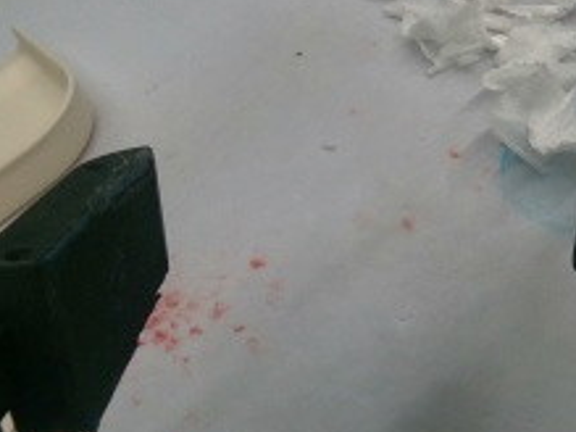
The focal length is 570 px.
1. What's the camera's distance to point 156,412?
6.1 inches
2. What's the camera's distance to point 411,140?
7.2 inches
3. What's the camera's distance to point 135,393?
6.3 inches
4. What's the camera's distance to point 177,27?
10.5 inches
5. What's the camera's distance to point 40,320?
2.9 inches
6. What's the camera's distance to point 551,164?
6.4 inches
